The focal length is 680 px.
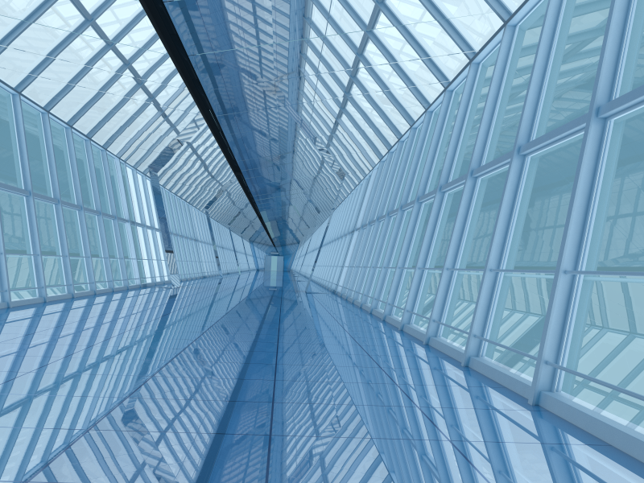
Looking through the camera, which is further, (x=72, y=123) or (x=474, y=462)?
(x=72, y=123)

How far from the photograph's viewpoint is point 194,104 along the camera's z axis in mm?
11863

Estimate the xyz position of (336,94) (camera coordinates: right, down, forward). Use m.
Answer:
(0.27, -2.69, 12.63)

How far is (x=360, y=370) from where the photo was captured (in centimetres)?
694

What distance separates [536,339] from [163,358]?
2141cm

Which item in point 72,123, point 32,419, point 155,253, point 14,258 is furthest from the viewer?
point 14,258

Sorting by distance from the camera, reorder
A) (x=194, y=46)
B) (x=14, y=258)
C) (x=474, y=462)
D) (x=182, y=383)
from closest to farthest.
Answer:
(x=474, y=462) < (x=182, y=383) < (x=194, y=46) < (x=14, y=258)

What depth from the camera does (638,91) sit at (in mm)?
4979

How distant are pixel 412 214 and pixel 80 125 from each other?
10043 millimetres

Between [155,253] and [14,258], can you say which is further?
[14,258]

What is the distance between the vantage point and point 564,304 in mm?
5593

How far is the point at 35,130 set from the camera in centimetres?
3366

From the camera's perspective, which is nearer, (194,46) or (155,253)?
(194,46)

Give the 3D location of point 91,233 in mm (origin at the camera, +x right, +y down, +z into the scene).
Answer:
(-11165, -400, 34025)

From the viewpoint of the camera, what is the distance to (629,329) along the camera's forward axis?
32.0 metres

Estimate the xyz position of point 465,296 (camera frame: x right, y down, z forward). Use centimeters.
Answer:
(433, 154, 2195)

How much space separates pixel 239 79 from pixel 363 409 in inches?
260

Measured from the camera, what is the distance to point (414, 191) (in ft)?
82.4

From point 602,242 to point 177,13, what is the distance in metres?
27.6

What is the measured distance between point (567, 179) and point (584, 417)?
89.1 ft

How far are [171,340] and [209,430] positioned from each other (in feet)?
15.4

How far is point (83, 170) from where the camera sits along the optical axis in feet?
116

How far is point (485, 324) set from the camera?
24.8 ft
